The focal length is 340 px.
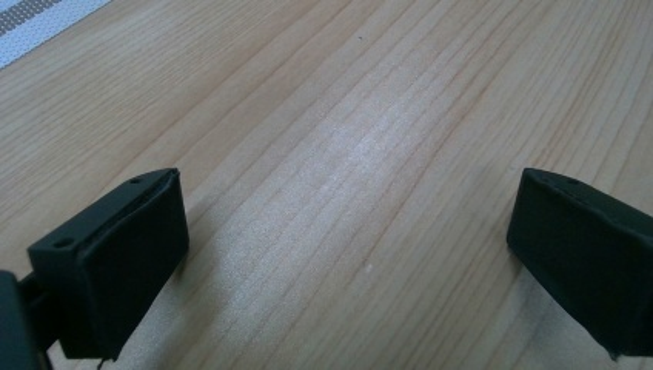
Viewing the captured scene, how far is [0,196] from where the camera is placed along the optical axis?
0.336 ft

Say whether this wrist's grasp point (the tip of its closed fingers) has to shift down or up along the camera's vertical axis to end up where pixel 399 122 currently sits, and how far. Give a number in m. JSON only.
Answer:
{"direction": "up", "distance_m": 0.023}

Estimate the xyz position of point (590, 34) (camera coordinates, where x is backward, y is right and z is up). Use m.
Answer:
(-0.130, 0.104, 0.059)

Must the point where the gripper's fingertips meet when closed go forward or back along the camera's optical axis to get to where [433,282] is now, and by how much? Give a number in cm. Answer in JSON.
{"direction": "back", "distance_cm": 1.8}

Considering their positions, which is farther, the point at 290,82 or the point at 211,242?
the point at 290,82

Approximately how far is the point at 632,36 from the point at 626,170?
6.2 centimetres

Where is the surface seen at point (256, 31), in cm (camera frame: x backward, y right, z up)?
(-12.9, -2.7, 5.9)

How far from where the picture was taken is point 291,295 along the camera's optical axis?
9.2 cm

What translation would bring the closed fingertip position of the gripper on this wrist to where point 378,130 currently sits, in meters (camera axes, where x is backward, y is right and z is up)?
(-0.001, 0.007, 0.020)

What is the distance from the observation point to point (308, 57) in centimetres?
12.4

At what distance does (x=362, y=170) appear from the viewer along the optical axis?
0.351 ft

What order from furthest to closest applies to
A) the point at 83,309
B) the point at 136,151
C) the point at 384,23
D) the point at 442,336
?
the point at 384,23 > the point at 136,151 > the point at 442,336 > the point at 83,309

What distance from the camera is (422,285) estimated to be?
94mm

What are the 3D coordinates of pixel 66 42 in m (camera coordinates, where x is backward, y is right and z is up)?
(-0.126, -0.099, 0.054)

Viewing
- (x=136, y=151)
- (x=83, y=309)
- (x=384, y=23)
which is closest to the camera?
(x=83, y=309)

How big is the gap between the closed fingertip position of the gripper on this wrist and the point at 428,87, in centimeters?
4.6

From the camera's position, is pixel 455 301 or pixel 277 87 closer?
pixel 455 301

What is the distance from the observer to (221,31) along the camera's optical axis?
0.422ft

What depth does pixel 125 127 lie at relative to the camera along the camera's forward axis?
0.112 m

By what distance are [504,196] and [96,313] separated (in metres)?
0.108

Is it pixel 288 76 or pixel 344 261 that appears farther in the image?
pixel 288 76

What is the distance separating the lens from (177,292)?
0.093 metres

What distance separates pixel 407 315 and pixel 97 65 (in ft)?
0.447

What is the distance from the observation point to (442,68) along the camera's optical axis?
0.403 ft

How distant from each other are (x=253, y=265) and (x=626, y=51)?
157 mm

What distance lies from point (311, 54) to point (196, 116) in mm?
48

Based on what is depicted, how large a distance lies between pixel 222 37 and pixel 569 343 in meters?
0.149
